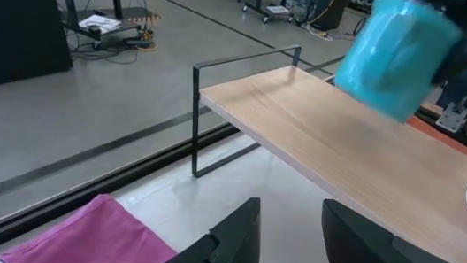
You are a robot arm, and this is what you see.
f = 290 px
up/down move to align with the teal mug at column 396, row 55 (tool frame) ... 5.7 cm up.
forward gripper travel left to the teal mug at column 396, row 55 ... 17.1 cm.
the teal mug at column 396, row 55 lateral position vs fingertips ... 10.3 cm to the right.
